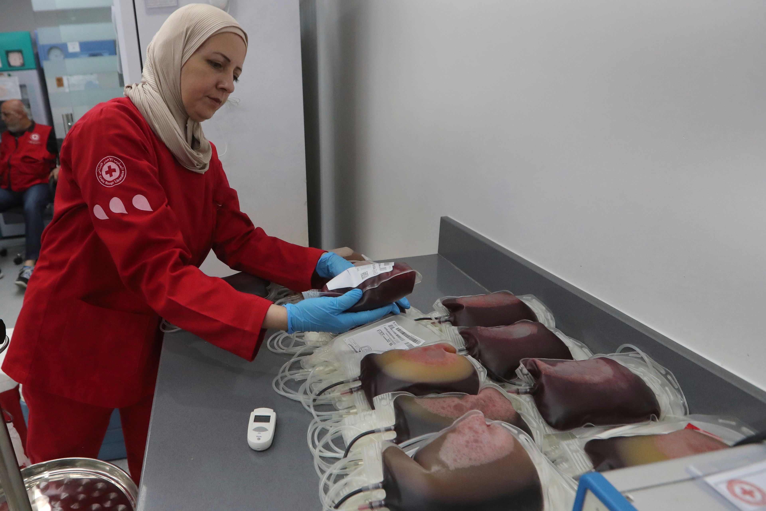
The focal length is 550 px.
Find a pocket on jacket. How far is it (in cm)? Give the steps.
Pixel: (104, 341)
Edge pixels: (61, 332), (145, 350)
Span in pixels = √((145 − 61)² + (350 − 332)²) = 86 px
Actual span ≈ 14.1 cm
Distance = focal length × actual span ÷ span in pixels = 550 × 14.1 ÷ 86 = 90.2 cm
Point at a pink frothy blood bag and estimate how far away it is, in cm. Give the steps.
Pixel: (648, 449)
Edge pixels: (588, 455), (727, 446)
Span in pixels = √((727 − 588)² + (455 − 446)²) = 139 px
Actual span ≈ 13.8 cm
Distance = focal length × actual span ÷ span in pixels = 550 × 13.8 ÷ 139 = 54.6 cm
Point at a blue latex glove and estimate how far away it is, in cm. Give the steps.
Pixel: (332, 314)
Edge pixels: (287, 317), (398, 309)
Span in pixels = √((398 − 287)² + (317 − 309)²) = 111 px
Actual span ≈ 16.4 cm
Distance = focal length × actual span ÷ span in pixels = 550 × 16.4 ÷ 111 = 81.3 cm
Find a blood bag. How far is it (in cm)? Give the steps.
Pixel: (414, 420)
Edge pixels: (309, 436), (529, 404)
Span in pixels = √((529 − 309)² + (436 − 404)²) = 222 px
Actual span ≈ 25.3 cm
Distance = focal length × actual span ÷ span in pixels = 550 × 25.3 ÷ 222 = 62.7 cm
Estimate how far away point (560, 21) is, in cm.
84.2
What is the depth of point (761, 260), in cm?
60.1
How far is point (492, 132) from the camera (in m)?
1.031
